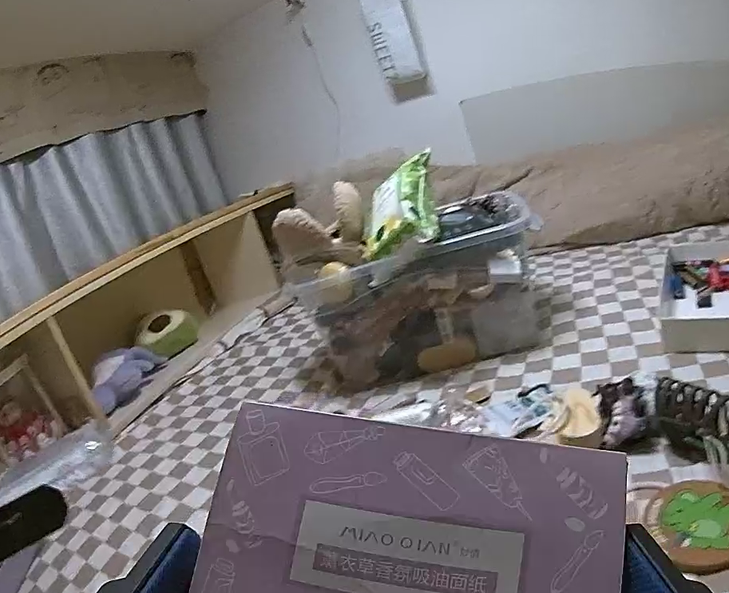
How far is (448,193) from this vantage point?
128.4cm

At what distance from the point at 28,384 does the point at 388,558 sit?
96.8cm

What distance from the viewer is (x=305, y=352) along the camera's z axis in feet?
3.222

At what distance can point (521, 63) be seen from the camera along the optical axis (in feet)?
4.135

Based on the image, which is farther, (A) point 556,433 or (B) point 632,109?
(B) point 632,109

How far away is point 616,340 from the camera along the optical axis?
63.0 centimetres

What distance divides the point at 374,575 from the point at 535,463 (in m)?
0.042

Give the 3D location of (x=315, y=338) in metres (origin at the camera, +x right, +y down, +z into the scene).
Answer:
(-0.103, 0.088, 1.042)

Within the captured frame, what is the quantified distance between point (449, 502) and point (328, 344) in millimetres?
689

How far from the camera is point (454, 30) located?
50.61 inches

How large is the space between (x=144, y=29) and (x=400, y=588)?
5.413 feet

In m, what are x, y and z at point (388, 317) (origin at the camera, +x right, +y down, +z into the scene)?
(0.036, 0.032, 0.736)

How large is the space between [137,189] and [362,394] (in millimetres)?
1058

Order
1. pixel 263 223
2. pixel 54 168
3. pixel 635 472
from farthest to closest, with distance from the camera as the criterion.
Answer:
1. pixel 263 223
2. pixel 54 168
3. pixel 635 472

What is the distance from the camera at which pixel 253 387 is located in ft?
2.948

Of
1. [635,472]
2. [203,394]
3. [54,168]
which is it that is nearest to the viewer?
[635,472]

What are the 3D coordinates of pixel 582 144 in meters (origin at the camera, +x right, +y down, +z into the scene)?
(0.569, -0.432, 1.198)

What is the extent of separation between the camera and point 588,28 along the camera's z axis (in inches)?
45.09

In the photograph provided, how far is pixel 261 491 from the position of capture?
3.94 inches

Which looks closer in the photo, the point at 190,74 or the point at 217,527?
the point at 217,527

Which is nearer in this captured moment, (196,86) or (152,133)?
(152,133)

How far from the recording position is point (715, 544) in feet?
0.846

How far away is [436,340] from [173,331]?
0.694 m
